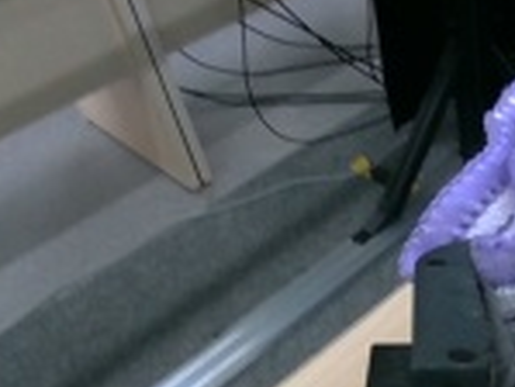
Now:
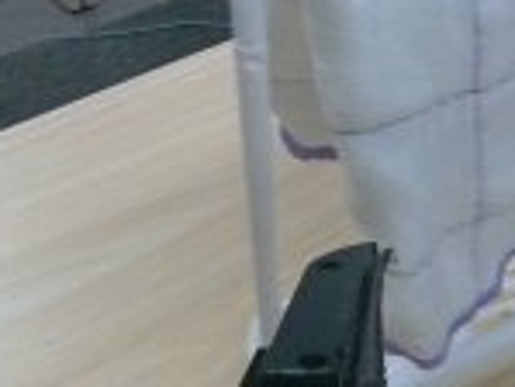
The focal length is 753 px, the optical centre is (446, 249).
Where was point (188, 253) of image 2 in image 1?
out of view
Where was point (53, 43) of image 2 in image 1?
[181, 224]
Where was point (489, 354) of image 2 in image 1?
out of view
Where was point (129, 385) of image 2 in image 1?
out of view
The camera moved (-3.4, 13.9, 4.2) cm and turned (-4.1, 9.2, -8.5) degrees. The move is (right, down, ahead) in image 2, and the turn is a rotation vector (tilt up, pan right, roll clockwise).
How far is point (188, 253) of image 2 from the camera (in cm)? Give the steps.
In image 1: out of view, so can't triangulate
Depth ≈ 34.1 cm
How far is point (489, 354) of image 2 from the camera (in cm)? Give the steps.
In image 1: out of view, so can't triangulate
Depth ≈ 29.4 cm
